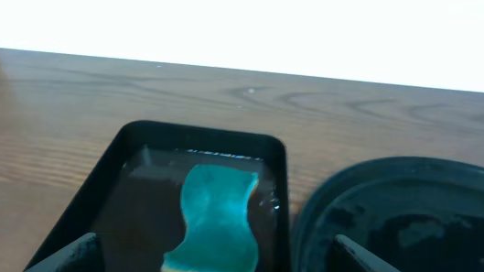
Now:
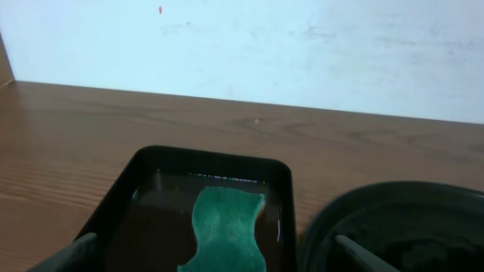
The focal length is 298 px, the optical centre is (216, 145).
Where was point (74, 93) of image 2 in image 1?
[56, 62]
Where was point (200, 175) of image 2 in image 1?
[191, 151]
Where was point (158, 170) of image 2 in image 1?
[146, 146]
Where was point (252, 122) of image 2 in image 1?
[247, 92]
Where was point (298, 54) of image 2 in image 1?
[296, 17]
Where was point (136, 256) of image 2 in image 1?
[123, 240]
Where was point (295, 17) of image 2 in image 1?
out of view
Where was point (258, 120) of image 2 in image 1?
[252, 90]
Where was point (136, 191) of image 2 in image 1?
[122, 170]
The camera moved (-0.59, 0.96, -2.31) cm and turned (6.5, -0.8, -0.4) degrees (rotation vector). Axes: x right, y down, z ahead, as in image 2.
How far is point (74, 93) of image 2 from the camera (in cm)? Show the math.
Match in image 1: (56, 62)
Lens distortion: small
Without the rotation = (56, 62) rotated by (-6.5, 0.8, 0.4) degrees = (66, 97)
Parallax in x = 66 - 74 = -8 px, too small to triangulate
Estimated depth ~ 61.8 cm
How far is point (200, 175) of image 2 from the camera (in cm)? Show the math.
Match in image 1: (191, 151)
Lens distortion: small
Without the rotation = (191, 151) rotated by (-6.5, 0.8, 0.4) degrees = (195, 185)
Parallax in y = 185 - 175 = 10 px
Pixels from centre = 185 - 145 = 40 px
Depth = (focal length * move down - pixels from centre * move ahead) / parallax = (298 * 0.96 - 40 * (-2.31)) / 10 = (286.08 - (-92.4)) / 10 = 378.48 / 10 = 37.8 cm
